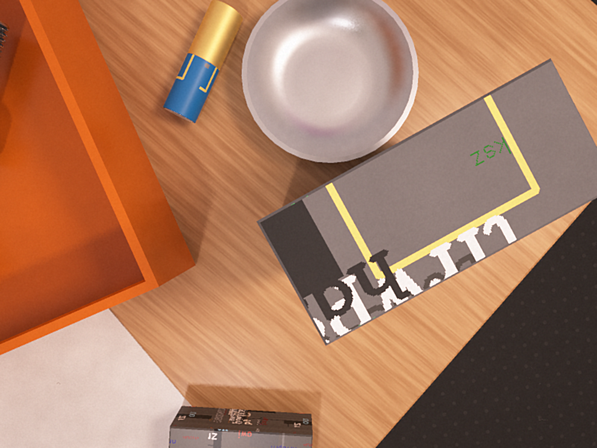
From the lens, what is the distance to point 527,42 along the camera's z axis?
279 millimetres

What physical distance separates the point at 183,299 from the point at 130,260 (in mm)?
42

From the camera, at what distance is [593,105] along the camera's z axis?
280 mm

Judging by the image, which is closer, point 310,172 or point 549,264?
point 310,172

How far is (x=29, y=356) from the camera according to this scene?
11.25 inches

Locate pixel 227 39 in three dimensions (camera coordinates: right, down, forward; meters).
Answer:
(-0.043, -0.110, 0.263)

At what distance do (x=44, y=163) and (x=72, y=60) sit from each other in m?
0.08

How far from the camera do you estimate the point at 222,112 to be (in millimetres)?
280

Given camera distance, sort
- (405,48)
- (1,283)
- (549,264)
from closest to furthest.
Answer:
(405,48) → (1,283) → (549,264)

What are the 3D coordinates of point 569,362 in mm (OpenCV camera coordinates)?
(674, 344, 1095)

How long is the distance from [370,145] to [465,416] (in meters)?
1.06

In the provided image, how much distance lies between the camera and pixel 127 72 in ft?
0.92

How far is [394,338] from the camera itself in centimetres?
28.7

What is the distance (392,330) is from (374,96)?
15.0cm

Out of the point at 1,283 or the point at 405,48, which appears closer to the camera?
the point at 405,48

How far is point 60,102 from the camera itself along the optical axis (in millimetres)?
276

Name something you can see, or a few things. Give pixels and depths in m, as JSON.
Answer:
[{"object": "bowl", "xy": [330, 77], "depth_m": 0.276}, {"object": "box", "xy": [436, 202], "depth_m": 0.121}]

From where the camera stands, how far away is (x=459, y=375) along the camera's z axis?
109.6cm
